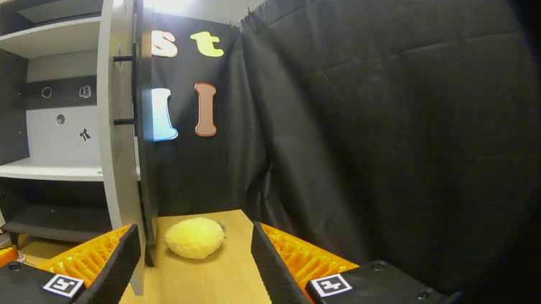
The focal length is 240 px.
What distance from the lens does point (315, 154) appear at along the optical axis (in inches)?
40.05

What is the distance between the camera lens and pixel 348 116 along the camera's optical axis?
863 mm

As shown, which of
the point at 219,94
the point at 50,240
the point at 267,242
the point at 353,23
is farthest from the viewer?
the point at 219,94

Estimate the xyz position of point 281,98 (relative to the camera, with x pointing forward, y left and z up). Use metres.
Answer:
(1.116, -0.063, 0.298)

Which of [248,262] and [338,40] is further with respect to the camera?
[338,40]

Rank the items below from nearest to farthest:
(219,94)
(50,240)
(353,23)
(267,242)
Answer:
(267,242) < (50,240) < (353,23) < (219,94)

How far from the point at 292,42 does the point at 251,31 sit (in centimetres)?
37.0

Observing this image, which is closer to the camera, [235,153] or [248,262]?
[248,262]

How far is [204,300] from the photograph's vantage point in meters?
0.455

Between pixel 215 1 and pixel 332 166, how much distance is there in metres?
1.380

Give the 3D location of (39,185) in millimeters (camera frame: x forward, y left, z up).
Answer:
(504, 815, -179)

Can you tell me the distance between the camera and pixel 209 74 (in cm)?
108.2

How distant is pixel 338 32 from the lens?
0.793 metres

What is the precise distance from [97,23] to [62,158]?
0.576 meters

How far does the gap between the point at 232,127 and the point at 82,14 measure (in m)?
0.943

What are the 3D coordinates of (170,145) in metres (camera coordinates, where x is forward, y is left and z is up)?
(0.936, 0.439, 0.030)

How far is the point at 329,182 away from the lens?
96.8cm

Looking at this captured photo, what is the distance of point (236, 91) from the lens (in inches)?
47.06

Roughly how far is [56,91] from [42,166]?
0.346 metres

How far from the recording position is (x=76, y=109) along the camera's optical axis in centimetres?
57.6

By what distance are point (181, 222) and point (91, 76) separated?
2.218 ft

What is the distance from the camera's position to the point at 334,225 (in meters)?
0.935
